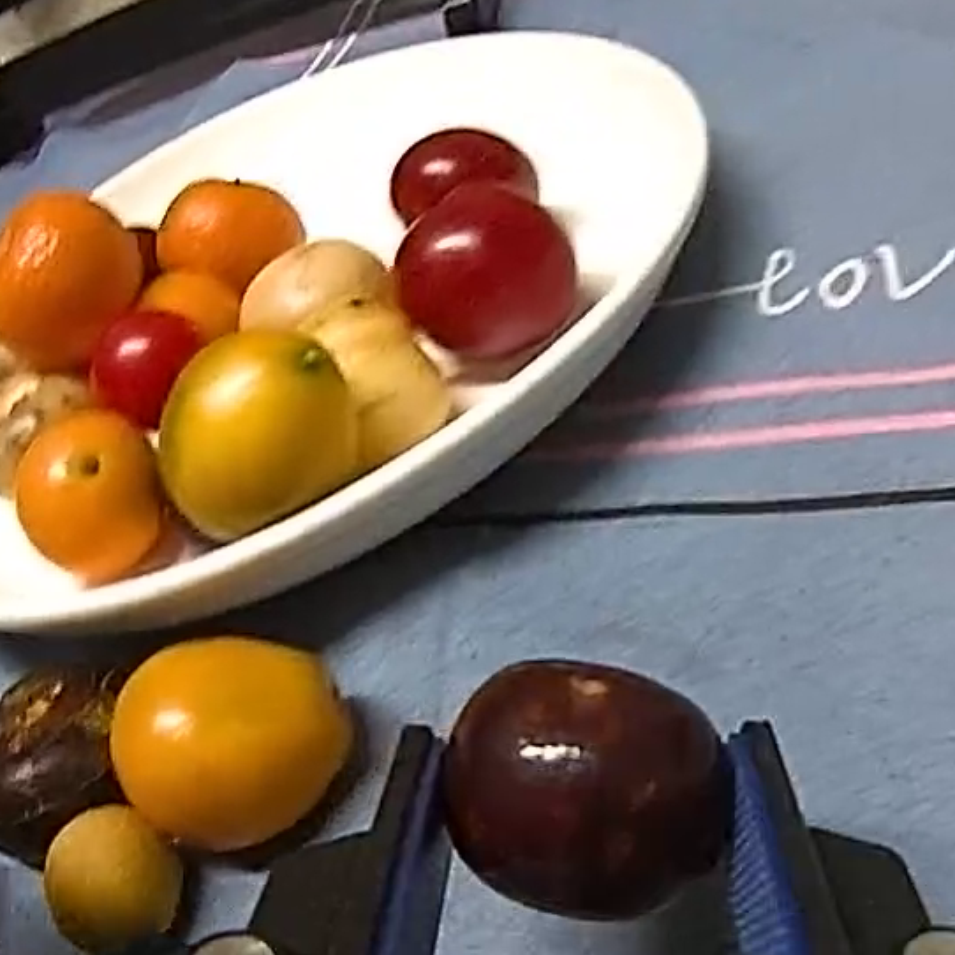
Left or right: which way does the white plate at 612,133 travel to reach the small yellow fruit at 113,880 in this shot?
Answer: Left.
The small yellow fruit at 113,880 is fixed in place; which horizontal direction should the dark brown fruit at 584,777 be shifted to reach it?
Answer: Left.
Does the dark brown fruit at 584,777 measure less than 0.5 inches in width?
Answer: No.
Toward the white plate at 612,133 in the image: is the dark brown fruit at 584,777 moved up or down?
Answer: Up.
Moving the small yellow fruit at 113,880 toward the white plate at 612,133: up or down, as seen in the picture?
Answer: Up.
